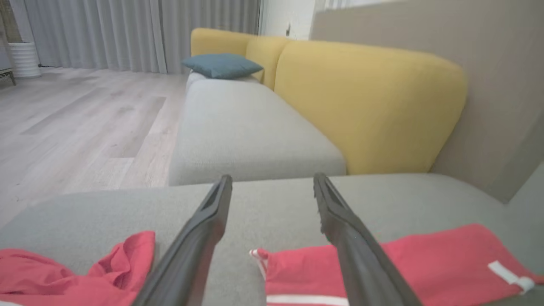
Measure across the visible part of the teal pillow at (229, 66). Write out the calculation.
Real span ≈ 59.7 cm
Edge pixels: (185, 66), (262, 66)
Apparent span = 262 - 185 = 77 px
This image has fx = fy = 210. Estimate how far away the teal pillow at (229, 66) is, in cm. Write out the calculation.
Distance from the camera = focal length × real span / apparent span = 210 × 59.7 / 77 = 162.8 cm
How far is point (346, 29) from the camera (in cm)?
125.1
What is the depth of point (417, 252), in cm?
30.3
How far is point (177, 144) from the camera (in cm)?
64.7
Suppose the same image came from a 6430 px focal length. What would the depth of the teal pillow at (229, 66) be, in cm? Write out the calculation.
Distance from the camera = focal length × real span / apparent span = 6430 × 59.7 / 77 = 4985.3 cm
